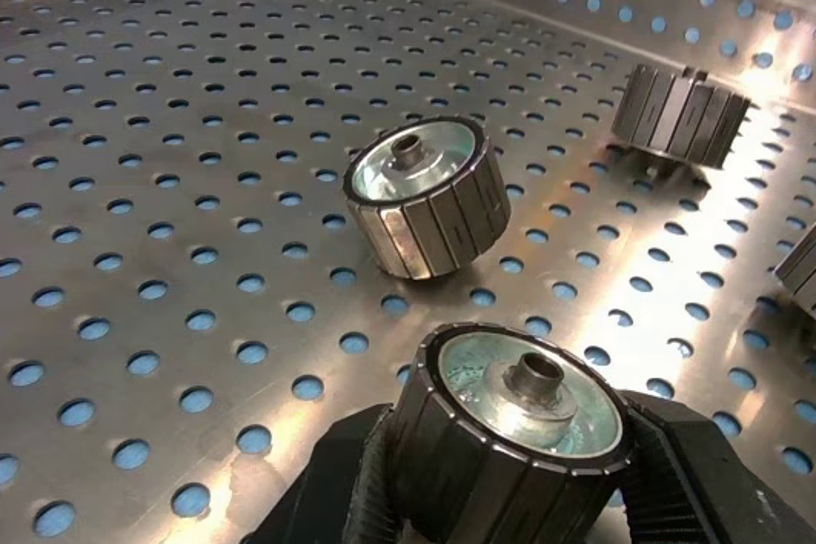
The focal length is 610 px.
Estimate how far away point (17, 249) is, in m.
0.142
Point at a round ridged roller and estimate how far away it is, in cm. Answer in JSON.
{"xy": [512, 437], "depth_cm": 8.3}
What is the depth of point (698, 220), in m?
0.191
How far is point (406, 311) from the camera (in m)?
0.146
